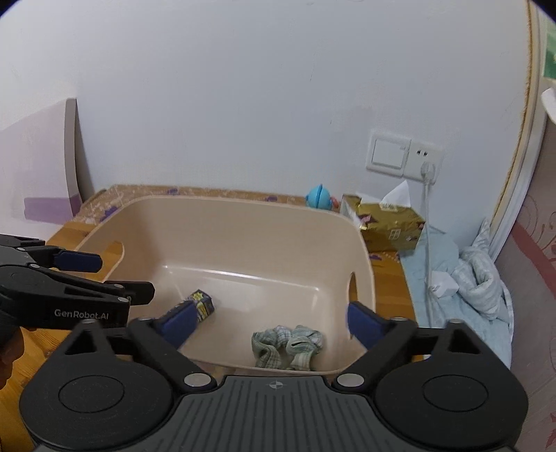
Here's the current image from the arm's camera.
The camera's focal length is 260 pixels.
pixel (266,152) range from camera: 0.544 m
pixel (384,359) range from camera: 0.066 m
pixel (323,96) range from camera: 0.454 m
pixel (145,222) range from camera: 0.333 m
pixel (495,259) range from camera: 0.519 m
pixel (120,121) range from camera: 0.532 m
